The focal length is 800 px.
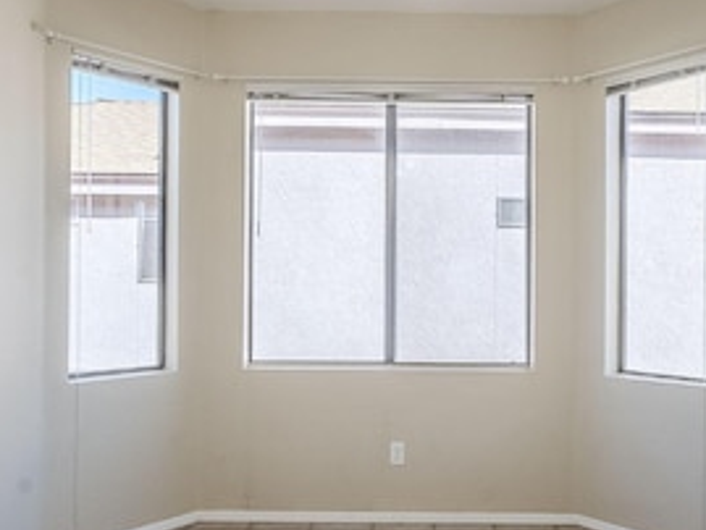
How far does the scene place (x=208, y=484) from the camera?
4.23m

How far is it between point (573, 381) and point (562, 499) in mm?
629

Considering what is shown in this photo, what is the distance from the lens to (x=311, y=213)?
4350 mm

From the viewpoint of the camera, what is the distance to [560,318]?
420 cm

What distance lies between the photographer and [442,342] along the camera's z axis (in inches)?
170

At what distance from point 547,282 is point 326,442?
1440 mm

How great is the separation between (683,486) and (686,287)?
0.94m

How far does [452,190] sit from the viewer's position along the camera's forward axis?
433cm

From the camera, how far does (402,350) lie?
432 centimetres

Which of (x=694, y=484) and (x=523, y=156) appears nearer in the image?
(x=694, y=484)

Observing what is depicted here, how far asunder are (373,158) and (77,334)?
175 cm

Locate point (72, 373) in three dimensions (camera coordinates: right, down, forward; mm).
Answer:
(-1285, 504, 3754)

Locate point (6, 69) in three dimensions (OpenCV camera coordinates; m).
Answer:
(-1.39, -0.79, 3.32)

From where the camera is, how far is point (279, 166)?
171 inches

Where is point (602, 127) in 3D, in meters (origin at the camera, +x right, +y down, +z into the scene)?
(1.28, -0.70, 4.06)

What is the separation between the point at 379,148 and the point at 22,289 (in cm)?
193

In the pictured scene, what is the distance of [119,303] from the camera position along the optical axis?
13.1 feet

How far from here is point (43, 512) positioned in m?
3.61

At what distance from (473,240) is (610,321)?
0.83 meters
